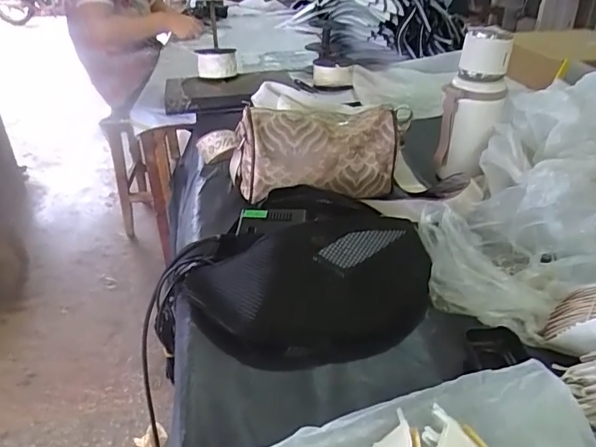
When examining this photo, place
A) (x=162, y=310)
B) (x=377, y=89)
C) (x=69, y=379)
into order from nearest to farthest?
(x=162, y=310)
(x=377, y=89)
(x=69, y=379)

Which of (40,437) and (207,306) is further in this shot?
(40,437)

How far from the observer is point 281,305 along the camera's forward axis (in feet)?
1.624

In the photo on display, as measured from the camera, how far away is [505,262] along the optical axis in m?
0.598

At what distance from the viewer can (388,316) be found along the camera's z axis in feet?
1.652

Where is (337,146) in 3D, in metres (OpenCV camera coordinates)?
(0.054, -0.106, 0.671)

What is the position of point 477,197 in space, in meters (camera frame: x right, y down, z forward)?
(0.230, -0.034, 0.623)

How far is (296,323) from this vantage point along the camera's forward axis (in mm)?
491

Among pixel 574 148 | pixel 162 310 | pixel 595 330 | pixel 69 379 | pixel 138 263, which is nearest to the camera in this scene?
pixel 595 330

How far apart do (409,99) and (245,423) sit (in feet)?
2.535

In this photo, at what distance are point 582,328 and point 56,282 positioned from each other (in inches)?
66.24

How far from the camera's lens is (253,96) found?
0.897 meters

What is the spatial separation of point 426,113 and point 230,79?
0.432 meters

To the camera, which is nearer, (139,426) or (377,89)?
(377,89)

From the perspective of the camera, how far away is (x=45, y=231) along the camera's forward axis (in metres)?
1.986

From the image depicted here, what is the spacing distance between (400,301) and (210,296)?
200 millimetres

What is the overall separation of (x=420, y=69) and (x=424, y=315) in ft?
2.762

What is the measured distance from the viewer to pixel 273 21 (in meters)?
1.652

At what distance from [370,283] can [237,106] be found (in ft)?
1.791

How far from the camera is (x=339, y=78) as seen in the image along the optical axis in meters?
1.053

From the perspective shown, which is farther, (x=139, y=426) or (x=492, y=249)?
(x=139, y=426)

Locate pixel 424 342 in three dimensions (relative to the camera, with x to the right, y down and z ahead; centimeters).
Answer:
(12.6, 11.9, 48.7)

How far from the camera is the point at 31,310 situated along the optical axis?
157.1 centimetres
